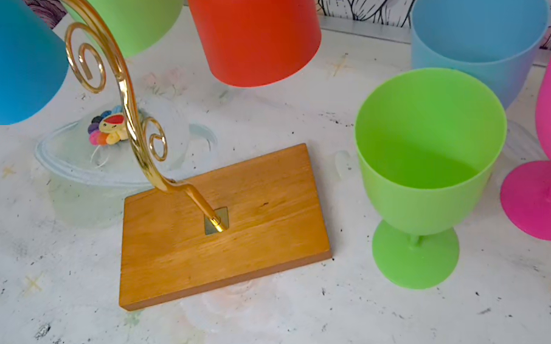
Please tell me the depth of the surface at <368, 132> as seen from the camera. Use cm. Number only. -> 26.3
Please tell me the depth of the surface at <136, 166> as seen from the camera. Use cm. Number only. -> 50.9
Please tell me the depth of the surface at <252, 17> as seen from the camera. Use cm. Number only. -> 25.0
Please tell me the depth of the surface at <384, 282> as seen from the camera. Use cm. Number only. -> 35.9
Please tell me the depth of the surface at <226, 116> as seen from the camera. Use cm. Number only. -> 51.2
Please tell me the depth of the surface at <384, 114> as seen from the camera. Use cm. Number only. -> 26.8
